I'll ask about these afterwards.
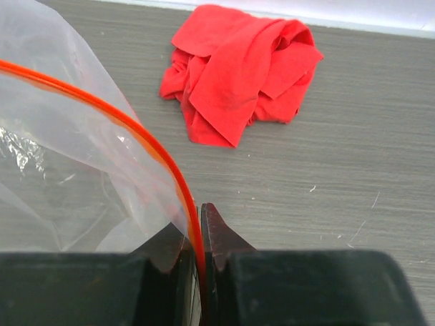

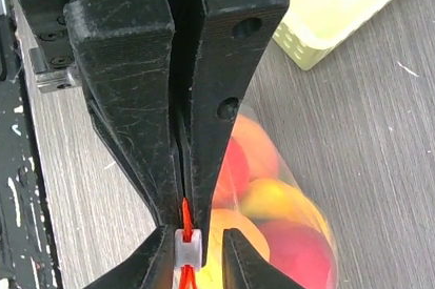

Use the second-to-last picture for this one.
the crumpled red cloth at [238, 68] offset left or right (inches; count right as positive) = 1.8
